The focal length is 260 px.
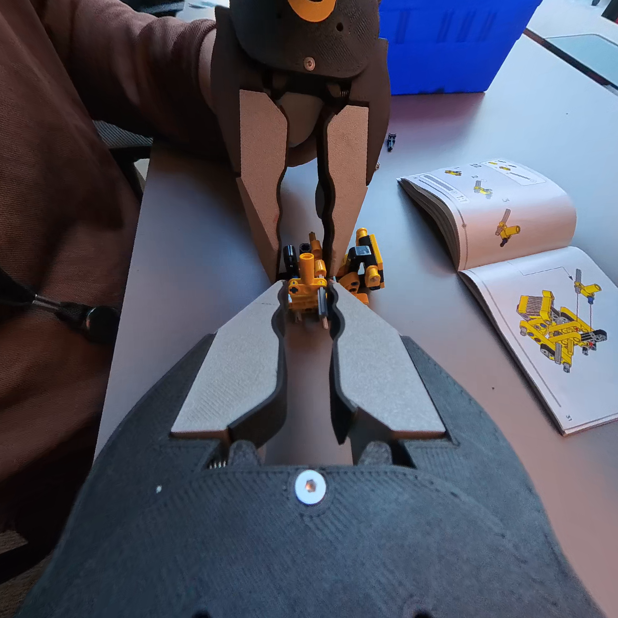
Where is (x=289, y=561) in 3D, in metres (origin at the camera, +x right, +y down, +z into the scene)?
(-0.003, 0.040, 0.041)

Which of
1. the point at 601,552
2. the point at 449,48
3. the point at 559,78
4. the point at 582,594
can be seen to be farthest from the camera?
the point at 559,78

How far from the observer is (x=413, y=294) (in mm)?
197

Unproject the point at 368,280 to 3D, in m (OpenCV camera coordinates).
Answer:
(0.037, -0.018, 0.159)

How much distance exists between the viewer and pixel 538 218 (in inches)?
7.95

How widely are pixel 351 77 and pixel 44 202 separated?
22.6 cm

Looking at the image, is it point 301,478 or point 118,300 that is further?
point 118,300

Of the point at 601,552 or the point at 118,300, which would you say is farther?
the point at 118,300

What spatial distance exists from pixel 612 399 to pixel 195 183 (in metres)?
0.36

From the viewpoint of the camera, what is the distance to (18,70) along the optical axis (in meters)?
0.17

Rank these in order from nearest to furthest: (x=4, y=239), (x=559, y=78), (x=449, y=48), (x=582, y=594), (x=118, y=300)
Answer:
1. (x=582, y=594)
2. (x=4, y=239)
3. (x=118, y=300)
4. (x=449, y=48)
5. (x=559, y=78)

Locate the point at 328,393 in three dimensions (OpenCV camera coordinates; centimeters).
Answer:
(1.2, 5.3, 16.3)

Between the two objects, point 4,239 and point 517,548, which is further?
point 4,239

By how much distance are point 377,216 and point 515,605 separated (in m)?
0.24

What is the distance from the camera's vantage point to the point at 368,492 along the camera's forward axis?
0.05m

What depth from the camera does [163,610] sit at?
3.7 centimetres

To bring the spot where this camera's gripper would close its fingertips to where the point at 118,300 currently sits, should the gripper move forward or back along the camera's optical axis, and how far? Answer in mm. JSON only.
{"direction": "forward", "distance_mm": 86}

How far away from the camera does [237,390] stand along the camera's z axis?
7.4cm

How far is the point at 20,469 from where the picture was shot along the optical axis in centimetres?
17.5

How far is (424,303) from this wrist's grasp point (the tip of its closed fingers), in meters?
0.10

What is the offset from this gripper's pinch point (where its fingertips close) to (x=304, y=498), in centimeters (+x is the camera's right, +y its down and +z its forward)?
(-0.1, 5.1, -10.2)

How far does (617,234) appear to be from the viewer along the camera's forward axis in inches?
8.74

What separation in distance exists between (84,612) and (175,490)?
16mm

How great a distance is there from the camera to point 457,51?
29.7 centimetres

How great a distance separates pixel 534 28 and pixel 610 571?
726 mm

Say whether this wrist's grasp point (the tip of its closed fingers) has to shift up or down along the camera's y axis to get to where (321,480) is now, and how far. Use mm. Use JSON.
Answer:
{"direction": "down", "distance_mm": 48}

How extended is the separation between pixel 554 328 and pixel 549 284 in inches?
1.43
